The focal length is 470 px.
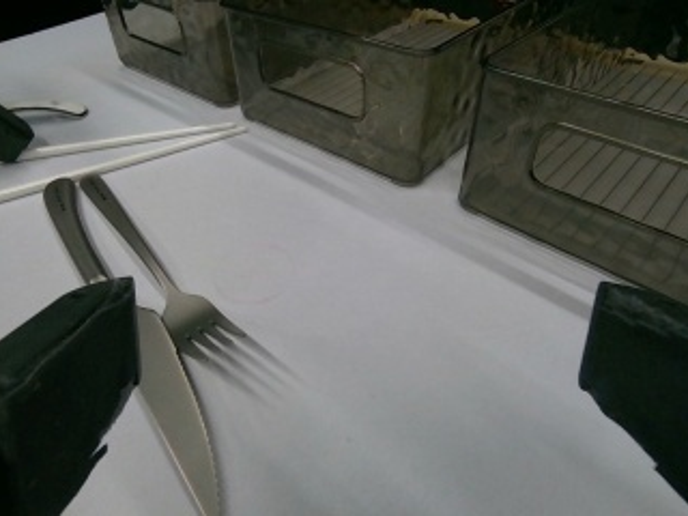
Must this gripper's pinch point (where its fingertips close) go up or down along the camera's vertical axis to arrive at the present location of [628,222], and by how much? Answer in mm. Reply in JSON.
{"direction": "up", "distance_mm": 21}

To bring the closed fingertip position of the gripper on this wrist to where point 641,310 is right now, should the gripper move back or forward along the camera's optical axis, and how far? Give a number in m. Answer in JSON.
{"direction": "back", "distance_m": 0.036}

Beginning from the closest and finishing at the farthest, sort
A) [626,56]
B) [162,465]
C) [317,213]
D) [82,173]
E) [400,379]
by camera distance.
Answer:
[162,465] → [400,379] → [317,213] → [82,173] → [626,56]

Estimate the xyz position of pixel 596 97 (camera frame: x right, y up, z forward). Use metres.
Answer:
(0.096, 0.061, 0.184)

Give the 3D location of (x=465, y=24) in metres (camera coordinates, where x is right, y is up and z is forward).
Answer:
(0.113, 0.219, 0.446)

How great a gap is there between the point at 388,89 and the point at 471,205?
0.242ft

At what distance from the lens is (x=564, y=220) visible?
0.22 m

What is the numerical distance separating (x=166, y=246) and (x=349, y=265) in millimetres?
96

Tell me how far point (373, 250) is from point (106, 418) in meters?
0.17

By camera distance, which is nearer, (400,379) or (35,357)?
(35,357)

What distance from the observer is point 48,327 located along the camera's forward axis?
6.6 cm

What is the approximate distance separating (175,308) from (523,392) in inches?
5.83

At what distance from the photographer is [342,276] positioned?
0.22m

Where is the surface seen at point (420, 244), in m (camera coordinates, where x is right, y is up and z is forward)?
(0.037, 0.007, 0.236)

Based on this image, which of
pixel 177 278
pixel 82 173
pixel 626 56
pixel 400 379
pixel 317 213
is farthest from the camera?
pixel 626 56

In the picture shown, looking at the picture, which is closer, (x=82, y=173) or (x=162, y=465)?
(x=162, y=465)

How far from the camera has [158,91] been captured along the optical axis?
0.37 m

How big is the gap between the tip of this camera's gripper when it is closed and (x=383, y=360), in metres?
0.09

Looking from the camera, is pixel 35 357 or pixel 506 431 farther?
pixel 506 431

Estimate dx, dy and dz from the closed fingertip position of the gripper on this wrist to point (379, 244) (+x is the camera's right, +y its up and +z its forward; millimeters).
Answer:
(17, 13, 124)

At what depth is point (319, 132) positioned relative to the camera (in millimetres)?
289

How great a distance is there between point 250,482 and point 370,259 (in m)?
0.12

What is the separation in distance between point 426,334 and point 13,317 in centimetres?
18.8

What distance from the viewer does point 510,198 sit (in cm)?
23.3

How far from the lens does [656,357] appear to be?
0.244 feet

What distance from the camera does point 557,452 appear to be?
161 mm

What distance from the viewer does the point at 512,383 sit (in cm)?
18.0
